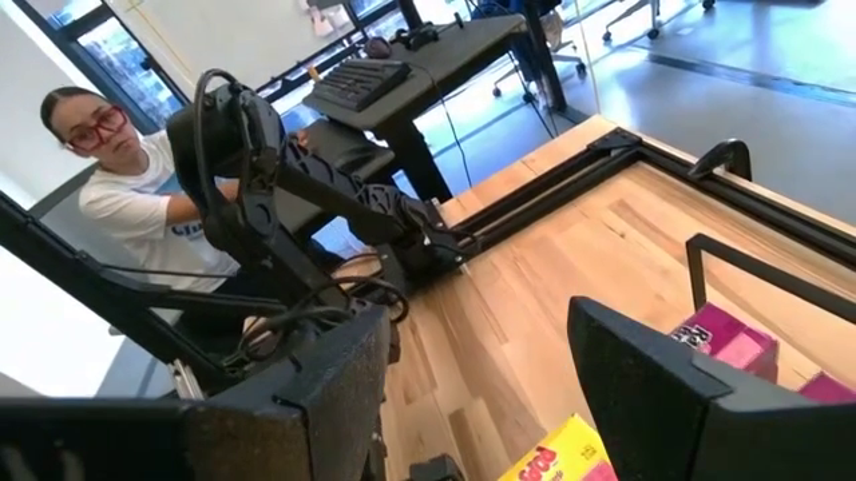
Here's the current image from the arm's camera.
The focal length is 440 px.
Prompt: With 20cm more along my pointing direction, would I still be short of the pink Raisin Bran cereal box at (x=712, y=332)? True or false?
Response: false

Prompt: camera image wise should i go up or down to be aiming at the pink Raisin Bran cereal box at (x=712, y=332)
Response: down

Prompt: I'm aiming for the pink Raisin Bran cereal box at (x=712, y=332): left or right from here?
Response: right

